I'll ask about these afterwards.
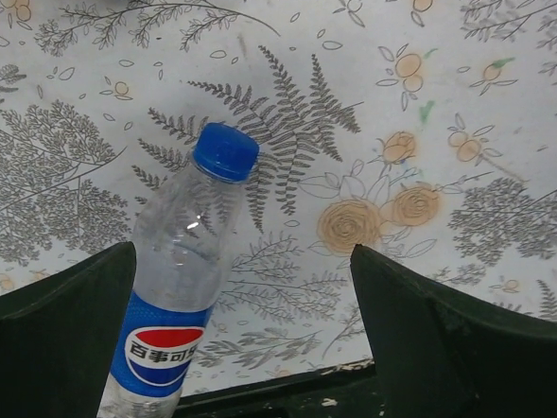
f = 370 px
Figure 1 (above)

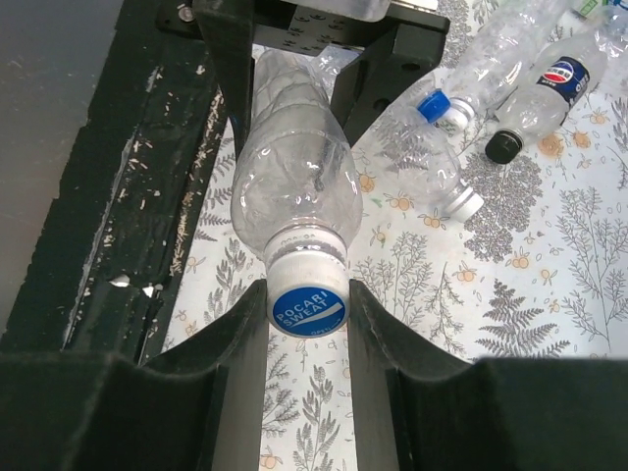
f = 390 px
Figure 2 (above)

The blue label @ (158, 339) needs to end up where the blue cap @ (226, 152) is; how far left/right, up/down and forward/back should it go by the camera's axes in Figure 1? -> 1.6 in right / 3.9 in up / 1.3 in back
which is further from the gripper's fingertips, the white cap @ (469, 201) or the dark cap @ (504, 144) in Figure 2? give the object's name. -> the dark cap
